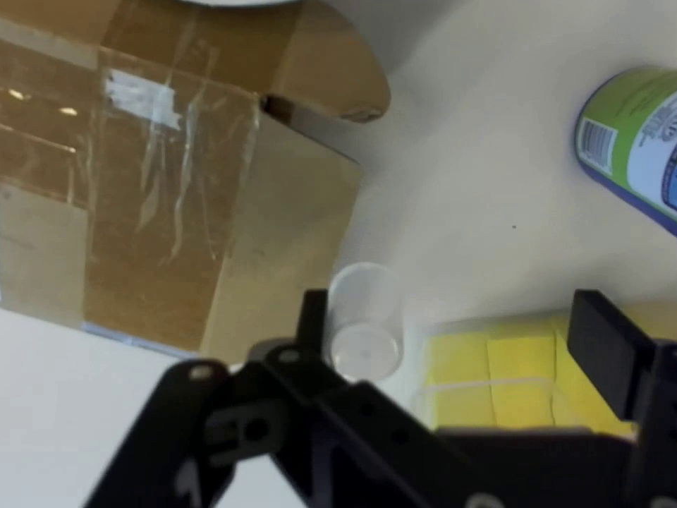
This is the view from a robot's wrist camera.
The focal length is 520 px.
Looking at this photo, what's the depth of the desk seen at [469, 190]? about 23.3 cm
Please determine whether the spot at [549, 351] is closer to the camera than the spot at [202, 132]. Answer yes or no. no
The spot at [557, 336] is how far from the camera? about 24.0 cm
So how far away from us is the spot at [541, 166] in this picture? about 22.6 cm
